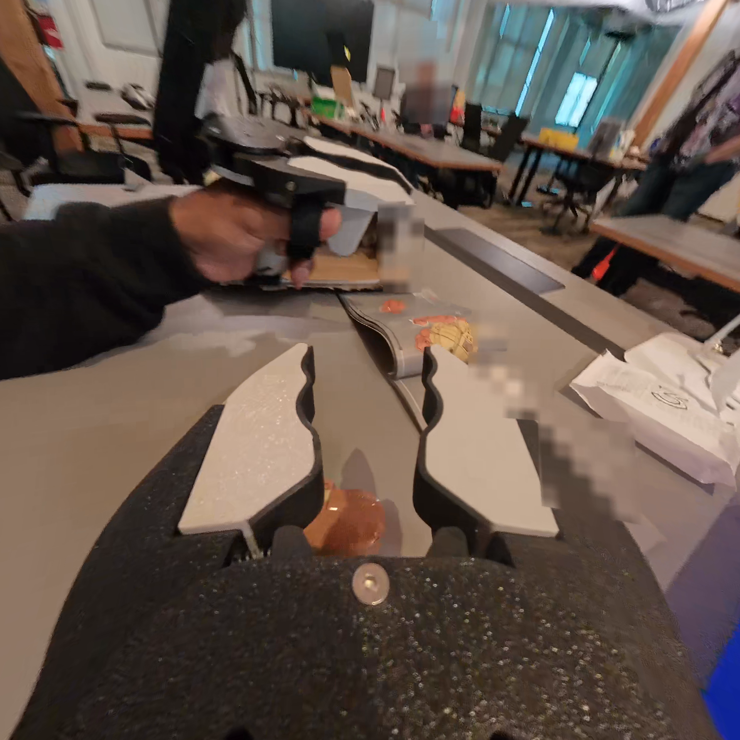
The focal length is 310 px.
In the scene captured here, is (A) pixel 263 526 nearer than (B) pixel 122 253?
Yes

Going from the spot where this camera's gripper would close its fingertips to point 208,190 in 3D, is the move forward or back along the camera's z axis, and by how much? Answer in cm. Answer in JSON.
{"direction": "forward", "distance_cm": 8.7}

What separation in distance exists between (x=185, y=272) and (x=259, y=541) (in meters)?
0.25

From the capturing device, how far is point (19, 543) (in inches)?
6.39

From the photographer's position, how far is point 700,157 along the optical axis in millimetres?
1722

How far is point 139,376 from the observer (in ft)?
0.83

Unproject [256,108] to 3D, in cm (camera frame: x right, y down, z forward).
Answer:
(-129.9, -299.3, 355.3)

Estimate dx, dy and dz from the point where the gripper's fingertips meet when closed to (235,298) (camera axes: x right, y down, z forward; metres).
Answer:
(-0.152, -0.072, 0.208)

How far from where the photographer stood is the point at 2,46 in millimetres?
1664

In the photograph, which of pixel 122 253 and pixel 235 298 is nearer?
pixel 122 253

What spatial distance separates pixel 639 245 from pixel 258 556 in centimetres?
177.1

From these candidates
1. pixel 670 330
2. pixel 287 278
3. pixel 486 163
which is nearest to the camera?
pixel 287 278

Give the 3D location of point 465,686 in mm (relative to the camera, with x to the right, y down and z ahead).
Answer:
(12, 41, 40)

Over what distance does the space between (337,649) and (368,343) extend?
291 millimetres

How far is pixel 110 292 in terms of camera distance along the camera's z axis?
0.759 ft

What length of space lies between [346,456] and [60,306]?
0.23 meters

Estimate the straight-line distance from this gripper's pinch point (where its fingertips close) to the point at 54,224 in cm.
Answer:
25.4

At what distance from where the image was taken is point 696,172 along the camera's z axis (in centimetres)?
176.6

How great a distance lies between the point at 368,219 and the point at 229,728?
9.96 inches

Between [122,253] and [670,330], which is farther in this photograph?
[670,330]

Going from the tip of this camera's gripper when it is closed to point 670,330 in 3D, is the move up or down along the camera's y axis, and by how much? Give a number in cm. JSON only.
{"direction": "up", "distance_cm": 4.8}

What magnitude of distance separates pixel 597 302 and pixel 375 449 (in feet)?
1.50

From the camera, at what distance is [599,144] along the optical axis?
3122 mm

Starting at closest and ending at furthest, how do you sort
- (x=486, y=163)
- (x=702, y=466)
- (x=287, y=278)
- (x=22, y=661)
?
(x=22, y=661) < (x=702, y=466) < (x=287, y=278) < (x=486, y=163)

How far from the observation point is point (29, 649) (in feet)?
0.45

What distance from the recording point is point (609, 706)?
3.9 centimetres

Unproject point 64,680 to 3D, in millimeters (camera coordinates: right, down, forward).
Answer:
(-42, 43, 43)
